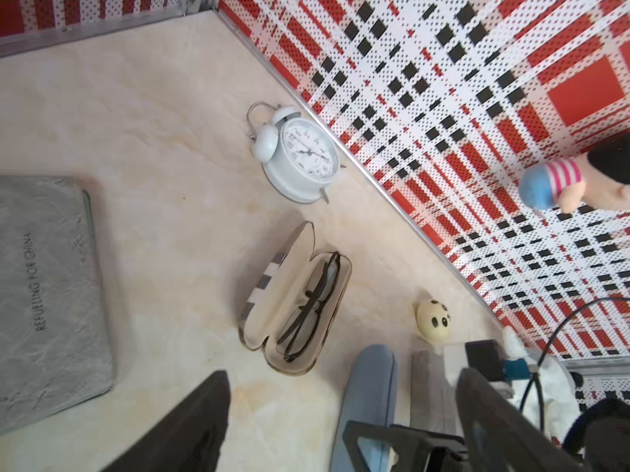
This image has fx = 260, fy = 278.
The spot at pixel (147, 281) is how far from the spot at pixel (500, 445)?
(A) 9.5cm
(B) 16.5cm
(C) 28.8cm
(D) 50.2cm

(C) 28.8cm

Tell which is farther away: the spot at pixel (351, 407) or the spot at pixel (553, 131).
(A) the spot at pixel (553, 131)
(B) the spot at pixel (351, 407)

(A) the spot at pixel (553, 131)

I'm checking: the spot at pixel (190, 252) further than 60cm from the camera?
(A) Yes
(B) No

(B) No

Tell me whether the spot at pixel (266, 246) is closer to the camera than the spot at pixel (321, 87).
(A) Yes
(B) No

(A) Yes

